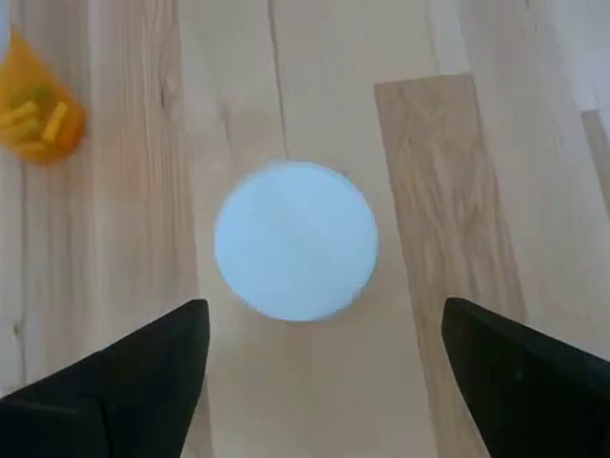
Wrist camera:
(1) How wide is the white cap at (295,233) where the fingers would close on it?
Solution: Approximately 4.4 centimetres.
